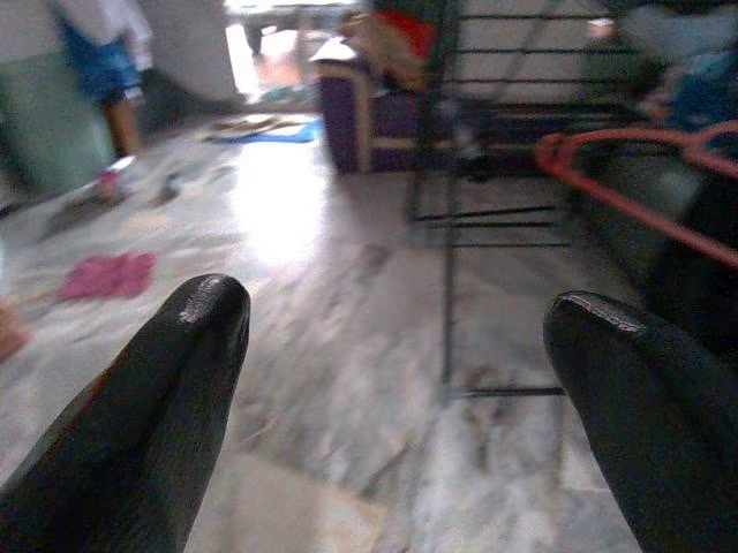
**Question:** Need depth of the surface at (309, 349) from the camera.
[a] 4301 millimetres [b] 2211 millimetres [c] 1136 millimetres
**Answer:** c

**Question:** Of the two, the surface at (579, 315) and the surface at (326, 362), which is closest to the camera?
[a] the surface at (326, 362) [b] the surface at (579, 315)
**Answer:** b

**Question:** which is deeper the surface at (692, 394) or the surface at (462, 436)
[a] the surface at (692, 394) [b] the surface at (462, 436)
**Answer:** b

